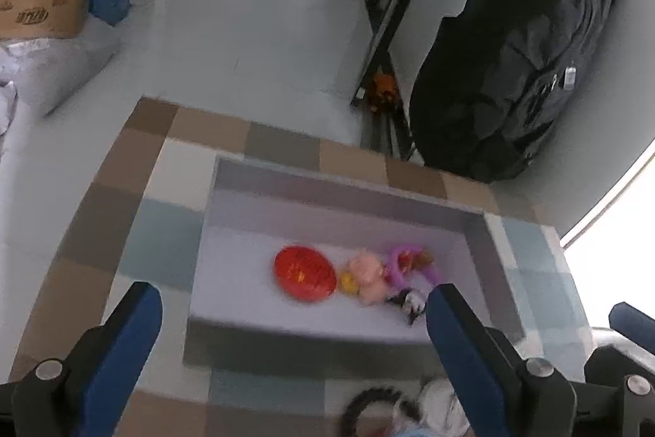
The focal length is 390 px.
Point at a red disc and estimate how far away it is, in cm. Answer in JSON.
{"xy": [304, 273], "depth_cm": 23.9}
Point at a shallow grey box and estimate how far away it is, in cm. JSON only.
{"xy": [483, 260], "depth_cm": 23.4}
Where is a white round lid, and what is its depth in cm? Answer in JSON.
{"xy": [444, 403], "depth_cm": 20.3}
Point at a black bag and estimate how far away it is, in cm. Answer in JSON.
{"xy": [514, 62], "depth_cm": 43.8}
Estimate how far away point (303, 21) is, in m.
1.62
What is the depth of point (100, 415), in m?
0.06
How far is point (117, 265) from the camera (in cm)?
21.0
